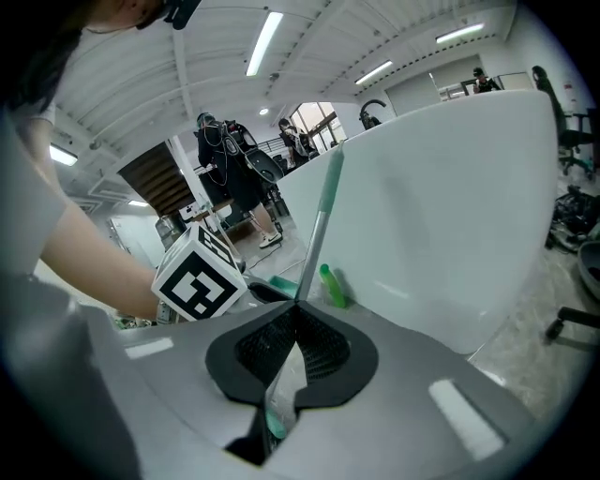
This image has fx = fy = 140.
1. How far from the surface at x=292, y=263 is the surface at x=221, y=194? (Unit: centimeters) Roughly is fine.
139
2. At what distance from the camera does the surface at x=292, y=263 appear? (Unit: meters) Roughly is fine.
1.05
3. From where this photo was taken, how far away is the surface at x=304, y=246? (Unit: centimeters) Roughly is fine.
125
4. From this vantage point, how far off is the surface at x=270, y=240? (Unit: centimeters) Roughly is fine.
164
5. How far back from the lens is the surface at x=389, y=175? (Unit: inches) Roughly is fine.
8
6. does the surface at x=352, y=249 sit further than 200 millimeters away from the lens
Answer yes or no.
yes
